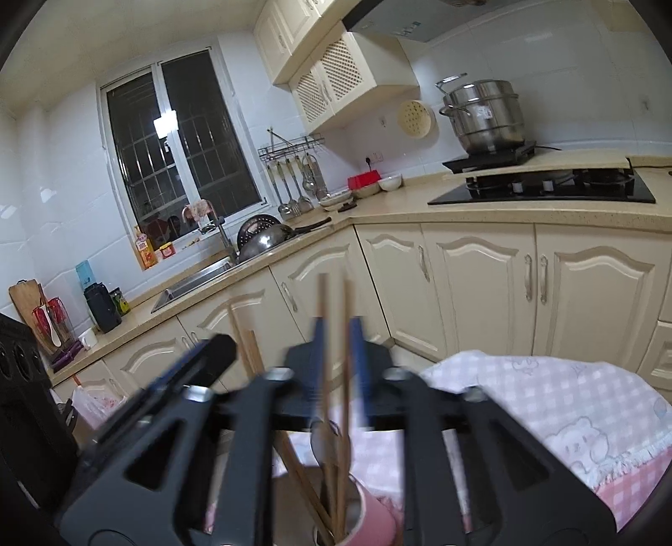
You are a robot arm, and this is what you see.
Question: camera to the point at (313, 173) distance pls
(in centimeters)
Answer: 167.6 centimeters

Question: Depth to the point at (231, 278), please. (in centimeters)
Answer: 94.5 centimeters

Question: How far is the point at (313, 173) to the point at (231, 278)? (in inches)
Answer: 39.8 inches

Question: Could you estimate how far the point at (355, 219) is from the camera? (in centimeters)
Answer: 115.1 centimeters

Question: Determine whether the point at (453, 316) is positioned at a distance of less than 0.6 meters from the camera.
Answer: no

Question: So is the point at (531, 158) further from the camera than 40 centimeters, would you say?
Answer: yes

